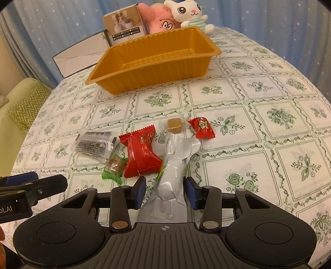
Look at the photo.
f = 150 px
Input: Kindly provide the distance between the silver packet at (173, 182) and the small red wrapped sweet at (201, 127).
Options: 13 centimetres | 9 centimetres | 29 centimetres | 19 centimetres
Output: 9 centimetres
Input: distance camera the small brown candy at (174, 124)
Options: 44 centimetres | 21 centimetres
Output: 21 centimetres
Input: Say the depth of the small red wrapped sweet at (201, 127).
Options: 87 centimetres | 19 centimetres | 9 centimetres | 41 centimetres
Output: 19 centimetres
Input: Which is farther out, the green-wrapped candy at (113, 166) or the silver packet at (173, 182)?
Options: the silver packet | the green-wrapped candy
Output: the green-wrapped candy
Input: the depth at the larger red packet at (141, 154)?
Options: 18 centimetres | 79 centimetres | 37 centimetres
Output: 18 centimetres
